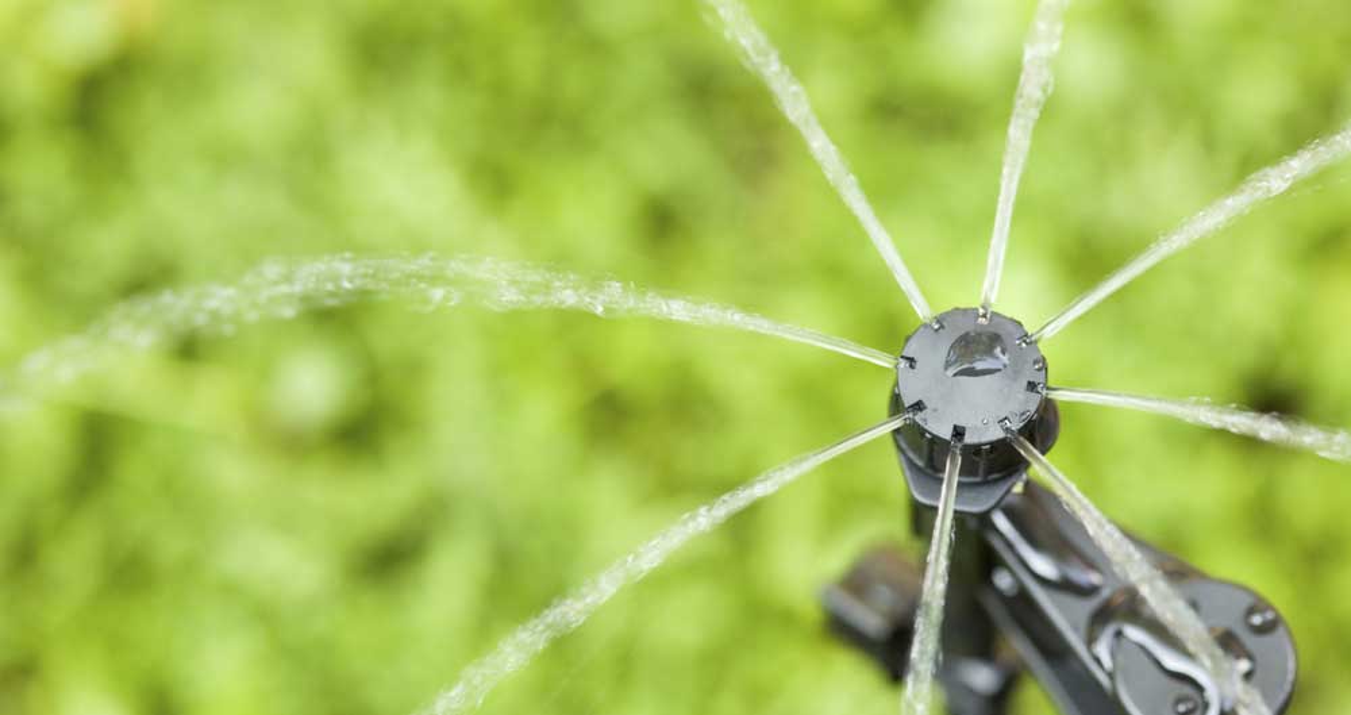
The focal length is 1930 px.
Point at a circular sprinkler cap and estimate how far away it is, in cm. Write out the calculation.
Pixel: (970, 403)
Opposite edges: (962, 508), (978, 311)
Span in the image = sqrt((978 - 962)^2 + (508 - 311)^2) = 198 px
True span: about 2.2 cm
Depth = focal length * true span / span in the image = 1930 * 2.2 / 198 = 21.4 cm
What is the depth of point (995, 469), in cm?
21.6
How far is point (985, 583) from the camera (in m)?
0.259
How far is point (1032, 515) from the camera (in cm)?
24.5
